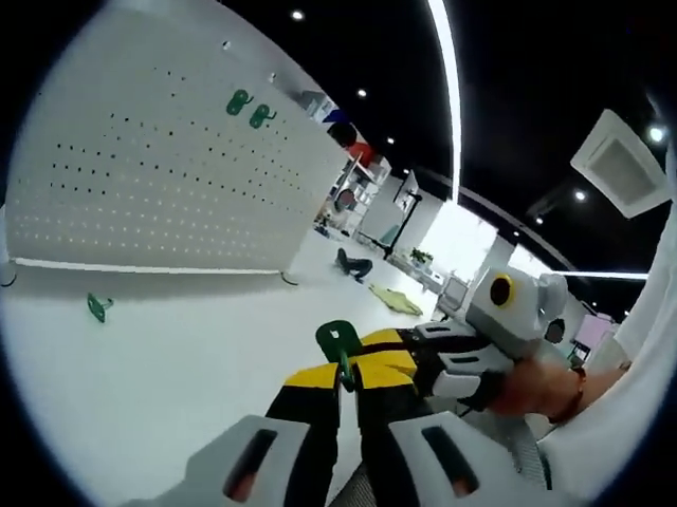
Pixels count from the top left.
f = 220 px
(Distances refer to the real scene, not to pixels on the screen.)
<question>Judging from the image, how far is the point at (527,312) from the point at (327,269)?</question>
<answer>0.775 meters</answer>
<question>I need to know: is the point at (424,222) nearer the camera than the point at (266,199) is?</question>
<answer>No</answer>
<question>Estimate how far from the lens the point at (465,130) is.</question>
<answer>2.635 meters</answer>
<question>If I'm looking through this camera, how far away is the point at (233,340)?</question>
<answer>0.289 meters</answer>
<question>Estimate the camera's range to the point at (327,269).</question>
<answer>0.869 meters</answer>
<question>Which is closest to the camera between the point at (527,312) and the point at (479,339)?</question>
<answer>The point at (527,312)</answer>
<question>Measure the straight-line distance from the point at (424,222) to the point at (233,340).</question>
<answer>5.858 meters</answer>
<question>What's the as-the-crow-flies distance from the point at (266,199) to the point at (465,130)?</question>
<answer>3.520 meters</answer>
